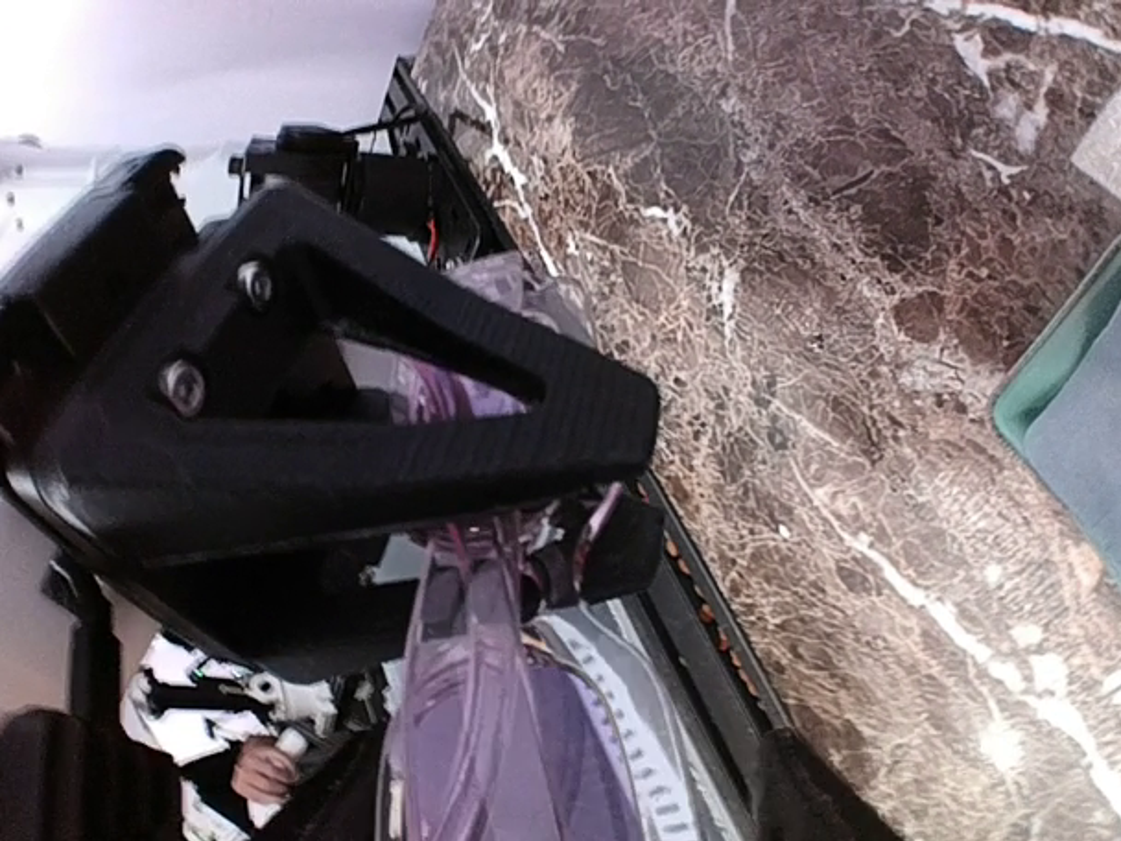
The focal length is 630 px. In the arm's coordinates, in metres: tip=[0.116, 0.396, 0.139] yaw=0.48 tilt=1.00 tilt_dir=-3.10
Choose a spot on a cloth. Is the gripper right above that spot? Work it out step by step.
Cloth: pixel (1103, 443)
Where the gripper would land: (927, 594)
Gap right in the image ≈ 0.053 m
Gap up in the image ≈ 0.049 m
Image right, in the arm's axes = (cos(yaw), sin(yaw)) = (cos(0.48), sin(0.48)) = (0.887, 0.462)
Image up, in the arm's axes = (-sin(yaw), cos(yaw)) = (-0.462, 0.887)
Move = gap right × image right + gap up × image up = 0.053 × (0.887, 0.462) + 0.049 × (-0.462, 0.887) = (0.024, 0.068) m
Goal = tip + move = (0.116, 0.396) + (0.024, 0.068) = (0.140, 0.464) m
Length of the move = √(0.024² + 0.068²) = 0.072 m
Lined up (within 0.02 m)? 0.072 ≥ 0.02, so no
